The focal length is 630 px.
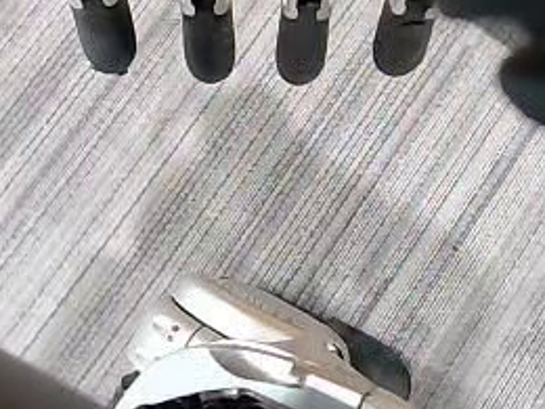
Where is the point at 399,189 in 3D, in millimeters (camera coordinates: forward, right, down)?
(620, 123, -14)

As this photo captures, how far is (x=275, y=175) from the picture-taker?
2.022 ft

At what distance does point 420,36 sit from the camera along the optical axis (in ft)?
0.51

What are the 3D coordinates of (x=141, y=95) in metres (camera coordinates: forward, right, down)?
(0.618, -0.129, -0.107)

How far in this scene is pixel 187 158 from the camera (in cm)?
61.3

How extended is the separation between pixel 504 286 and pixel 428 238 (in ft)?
0.27

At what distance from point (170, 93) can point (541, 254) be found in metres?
0.39

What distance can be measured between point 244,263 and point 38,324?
20.0 centimetres

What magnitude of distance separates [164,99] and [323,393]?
1.527 feet

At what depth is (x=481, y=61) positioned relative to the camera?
2.090 ft

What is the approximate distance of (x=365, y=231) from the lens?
614mm

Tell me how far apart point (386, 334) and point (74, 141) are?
1.151 ft

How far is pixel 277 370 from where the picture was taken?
0.557 feet

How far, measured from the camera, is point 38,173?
604 mm

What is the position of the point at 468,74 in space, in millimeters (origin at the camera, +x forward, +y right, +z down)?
(635, 194, -129)

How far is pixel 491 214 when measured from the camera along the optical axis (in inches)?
24.52

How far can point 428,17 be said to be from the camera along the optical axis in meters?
0.15

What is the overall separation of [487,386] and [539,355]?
2.29 inches
